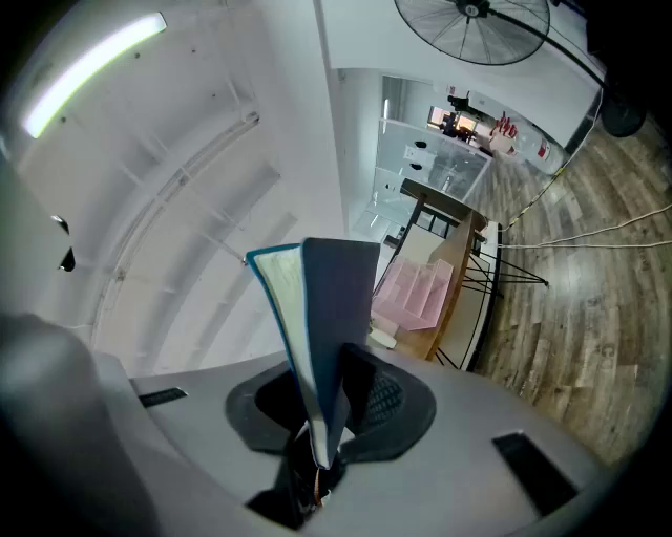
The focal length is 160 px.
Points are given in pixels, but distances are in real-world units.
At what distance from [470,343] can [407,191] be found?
172.9 centimetres

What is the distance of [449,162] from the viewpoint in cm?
246.8

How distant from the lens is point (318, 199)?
2.867 metres

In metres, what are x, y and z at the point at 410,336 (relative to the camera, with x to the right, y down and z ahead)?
(0.433, 0.402, 0.808)

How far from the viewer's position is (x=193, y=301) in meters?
2.363

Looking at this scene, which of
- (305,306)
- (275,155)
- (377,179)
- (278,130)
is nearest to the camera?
(305,306)

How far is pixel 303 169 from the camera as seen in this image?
2326mm

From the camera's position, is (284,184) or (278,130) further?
(284,184)

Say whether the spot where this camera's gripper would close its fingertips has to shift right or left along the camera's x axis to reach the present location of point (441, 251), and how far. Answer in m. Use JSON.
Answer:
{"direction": "right", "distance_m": 0.762}

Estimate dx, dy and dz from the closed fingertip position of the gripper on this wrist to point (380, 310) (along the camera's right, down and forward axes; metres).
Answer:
(0.265, 0.198, 0.730)

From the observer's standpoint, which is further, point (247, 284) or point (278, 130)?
point (247, 284)

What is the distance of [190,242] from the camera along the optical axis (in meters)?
1.986

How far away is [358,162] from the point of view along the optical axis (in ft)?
11.123

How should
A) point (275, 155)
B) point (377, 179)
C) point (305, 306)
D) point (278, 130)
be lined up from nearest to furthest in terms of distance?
1. point (305, 306)
2. point (278, 130)
3. point (275, 155)
4. point (377, 179)

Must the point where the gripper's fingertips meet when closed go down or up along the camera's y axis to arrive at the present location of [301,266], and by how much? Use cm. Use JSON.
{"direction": "up", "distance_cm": 5.2}

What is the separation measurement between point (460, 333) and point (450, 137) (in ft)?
10.911

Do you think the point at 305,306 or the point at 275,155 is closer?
the point at 305,306

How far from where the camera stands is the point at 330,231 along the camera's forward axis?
146.40 inches

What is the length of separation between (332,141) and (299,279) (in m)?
2.177

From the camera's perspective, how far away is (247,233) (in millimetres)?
2843

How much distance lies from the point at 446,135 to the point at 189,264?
16.688 feet

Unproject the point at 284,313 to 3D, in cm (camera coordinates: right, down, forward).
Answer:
(-2.3, 2.2, 7.0)

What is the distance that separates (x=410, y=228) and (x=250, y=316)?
4.402m

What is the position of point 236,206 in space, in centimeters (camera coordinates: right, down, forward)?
(-169.5, -104.2, 243.3)

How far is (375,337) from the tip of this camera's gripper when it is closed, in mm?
991

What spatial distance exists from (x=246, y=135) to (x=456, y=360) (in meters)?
3.532

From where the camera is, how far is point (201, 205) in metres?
1.856
